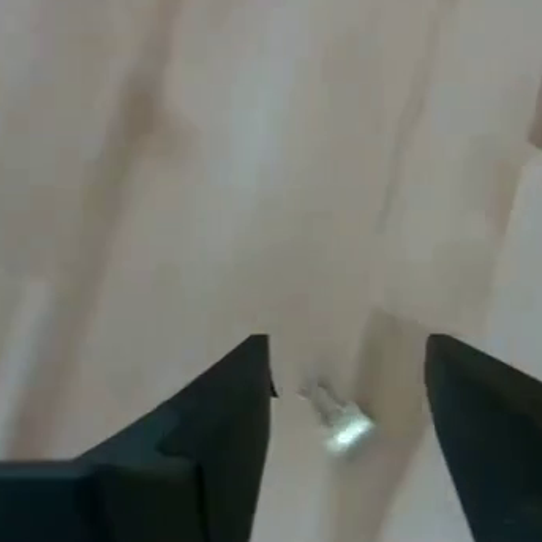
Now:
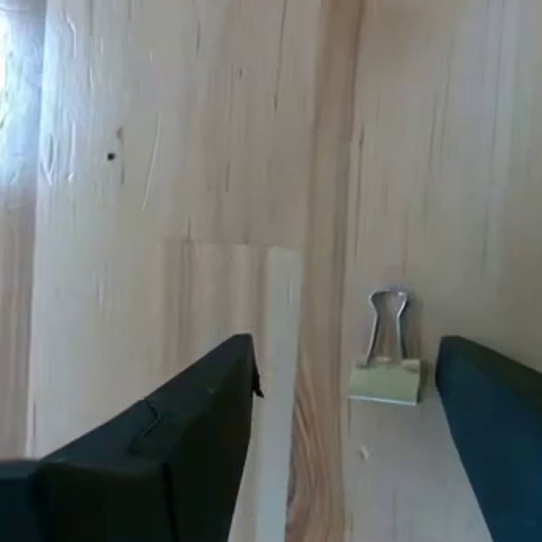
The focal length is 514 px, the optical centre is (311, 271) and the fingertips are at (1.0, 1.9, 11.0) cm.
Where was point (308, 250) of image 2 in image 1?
[61, 284]
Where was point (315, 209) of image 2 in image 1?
[74, 254]
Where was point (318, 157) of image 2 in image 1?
[87, 215]
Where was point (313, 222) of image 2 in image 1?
[71, 263]
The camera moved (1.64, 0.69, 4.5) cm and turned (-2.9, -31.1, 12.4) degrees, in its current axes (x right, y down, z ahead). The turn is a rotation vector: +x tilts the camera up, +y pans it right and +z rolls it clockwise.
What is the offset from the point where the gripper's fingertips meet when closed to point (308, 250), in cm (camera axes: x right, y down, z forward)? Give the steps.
In image 1: (61, 284)
Lens distortion: small
Corrected for the turn = (61, 284) rotated by (2.9, 31.1, -12.4) degrees = (361, 277)
Disparity in x = 361 − 308 = 53 px
Pixels from centre = 361 − 311 = 50 px
Depth = (focal length × move right − pixels from centre × move ahead) ÷ disparity = (514 × 1.64 − 50 × 4.5) ÷ 53 = (842.96 − 225) ÷ 53 = 617.96 ÷ 53 = 11.7 cm
Right of the camera = (x − centre x) × depth ÷ focal length = (308 − 311) × 11.7 ÷ 514 = -0.1 cm
Down from the camera = (y − centre y) × depth ÷ focal length = (250 − 271) × 11.7 ÷ 514 = -0.5 cm
Offset = (right, down, depth) − fingertips = (-0.1, -0.5, 11.7) − (1.0, 1.9, 11.0) = (-1.1, -2.4, 0.7) cm
Between the fingers? no
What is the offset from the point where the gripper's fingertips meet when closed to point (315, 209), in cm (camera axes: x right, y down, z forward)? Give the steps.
In image 1: (74, 254)
Lens distortion: small
Corrected for the turn = (74, 254) rotated by (2.9, 31.1, -12.4) degrees = (365, 248)
Disparity in x = 365 − 315 = 50 px
Pixels from centre = 365 − 311 = 54 px
Depth = (focal length × move right − pixels from centre × move ahead) ÷ disparity = (514 × 1.64 − 54 × 4.5) ÷ 50 = (842.96 − 243) ÷ 50 = 599.96 ÷ 50 = 12.0 cm
Right of the camera = (x − centre x) × depth ÷ focal length = (315 − 311) × 12.0 ÷ 514 = 0.1 cm
Down from the camera = (y − centre y) × depth ÷ focal length = (209 − 271) × 12.0 ÷ 514 = -1.4 cm
Offset = (right, down, depth) − fingertips = (0.1, -1.4, 12.0) − (1.0, 1.9, 11.0) = (-0.9, -3.3, 1.0) cm
Between the fingers? no
